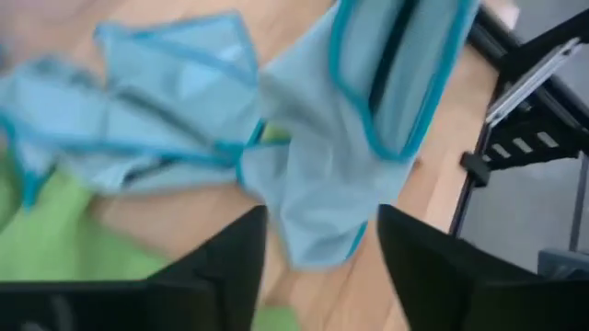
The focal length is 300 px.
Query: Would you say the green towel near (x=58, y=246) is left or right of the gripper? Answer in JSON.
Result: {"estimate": "left"}
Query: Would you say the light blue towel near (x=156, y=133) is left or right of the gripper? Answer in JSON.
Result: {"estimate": "left"}
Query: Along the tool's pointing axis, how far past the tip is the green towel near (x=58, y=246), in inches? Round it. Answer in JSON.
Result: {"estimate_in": 3}
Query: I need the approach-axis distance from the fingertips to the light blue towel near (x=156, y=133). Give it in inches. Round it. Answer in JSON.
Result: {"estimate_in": 6}
